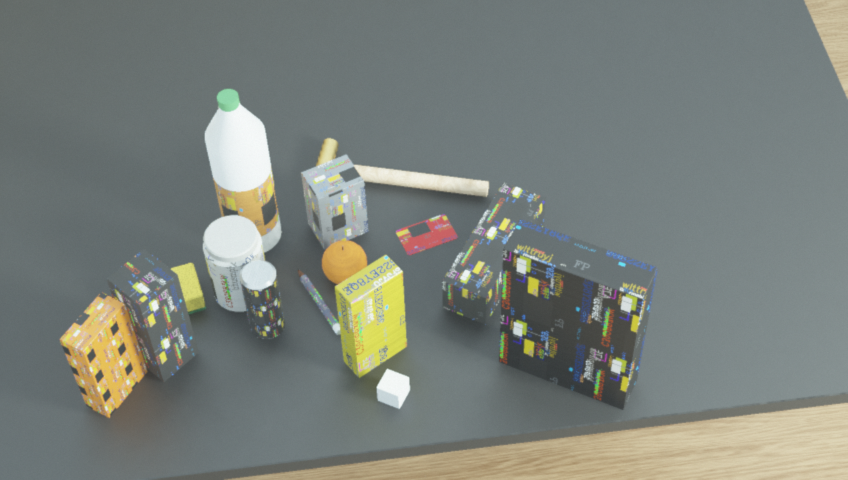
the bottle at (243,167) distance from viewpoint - 2.00 m
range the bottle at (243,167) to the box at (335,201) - 0.16 m
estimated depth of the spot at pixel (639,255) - 2.15 m
